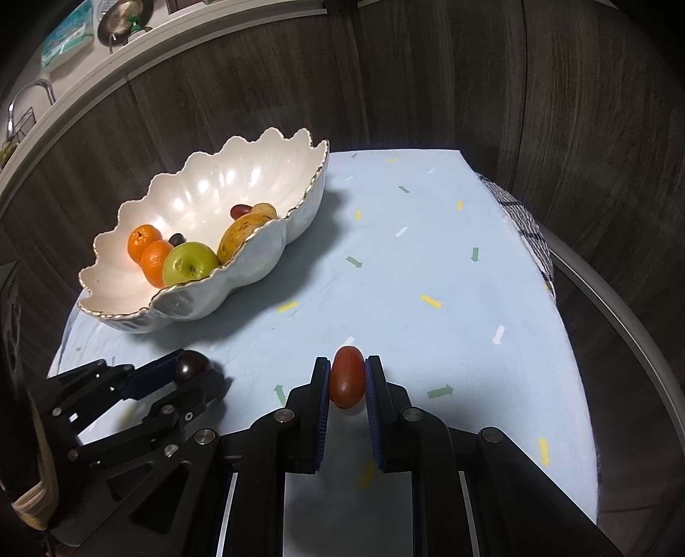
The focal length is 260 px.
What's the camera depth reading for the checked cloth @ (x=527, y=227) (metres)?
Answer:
0.197
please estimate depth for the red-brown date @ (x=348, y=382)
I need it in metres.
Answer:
0.106
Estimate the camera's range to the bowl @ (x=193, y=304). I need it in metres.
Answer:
0.138
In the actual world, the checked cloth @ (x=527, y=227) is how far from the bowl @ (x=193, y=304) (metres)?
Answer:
0.272
